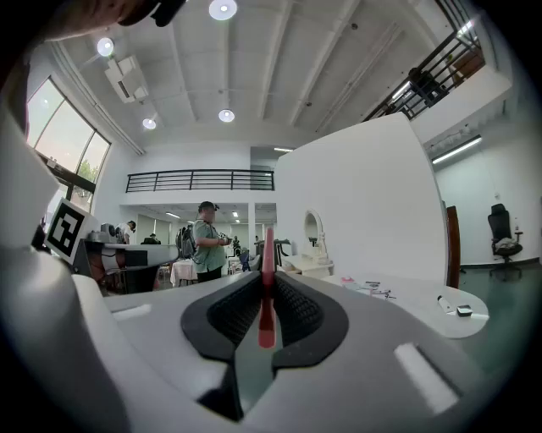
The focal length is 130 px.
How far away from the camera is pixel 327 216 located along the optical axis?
67.89 inches

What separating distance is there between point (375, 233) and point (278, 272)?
1299 millimetres

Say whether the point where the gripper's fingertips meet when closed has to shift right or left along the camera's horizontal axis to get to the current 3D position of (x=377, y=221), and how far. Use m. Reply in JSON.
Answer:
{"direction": "right", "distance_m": 0.963}

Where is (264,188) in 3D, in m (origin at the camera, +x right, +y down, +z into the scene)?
(-0.266, -0.914, 4.673)

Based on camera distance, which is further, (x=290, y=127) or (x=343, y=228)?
(x=290, y=127)

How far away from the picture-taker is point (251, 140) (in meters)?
4.807

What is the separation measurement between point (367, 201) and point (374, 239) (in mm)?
372

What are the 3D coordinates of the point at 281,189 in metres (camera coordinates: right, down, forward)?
(0.291, -0.689, 3.788)

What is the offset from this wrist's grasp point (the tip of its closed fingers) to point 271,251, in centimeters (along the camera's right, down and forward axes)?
(0.7, -1.7, 1.0)

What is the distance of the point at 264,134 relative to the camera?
4.935 metres

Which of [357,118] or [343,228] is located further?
[357,118]

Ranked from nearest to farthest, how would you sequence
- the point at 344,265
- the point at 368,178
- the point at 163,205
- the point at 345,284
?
the point at 345,284, the point at 368,178, the point at 344,265, the point at 163,205

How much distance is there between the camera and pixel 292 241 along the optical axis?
293.8 centimetres

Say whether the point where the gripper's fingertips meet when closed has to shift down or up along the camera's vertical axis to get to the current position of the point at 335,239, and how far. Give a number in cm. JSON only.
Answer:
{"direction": "down", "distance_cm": 29.5}

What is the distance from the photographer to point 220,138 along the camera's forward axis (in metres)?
4.572

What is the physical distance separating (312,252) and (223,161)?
438.5 centimetres

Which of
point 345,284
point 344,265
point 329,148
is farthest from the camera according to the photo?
point 329,148

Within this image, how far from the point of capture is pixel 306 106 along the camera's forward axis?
13.312 ft

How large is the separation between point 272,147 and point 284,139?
66.9 cm

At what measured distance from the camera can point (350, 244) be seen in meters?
1.291

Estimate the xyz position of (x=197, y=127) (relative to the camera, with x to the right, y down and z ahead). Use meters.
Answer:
(-3.165, -3.663, 4.428)

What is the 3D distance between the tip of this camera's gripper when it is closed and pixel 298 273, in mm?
1679

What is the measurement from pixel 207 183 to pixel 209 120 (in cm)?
292.0

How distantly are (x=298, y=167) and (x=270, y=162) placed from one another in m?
3.223

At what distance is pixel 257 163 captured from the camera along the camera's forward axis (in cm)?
538.7

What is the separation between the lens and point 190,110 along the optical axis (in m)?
3.627
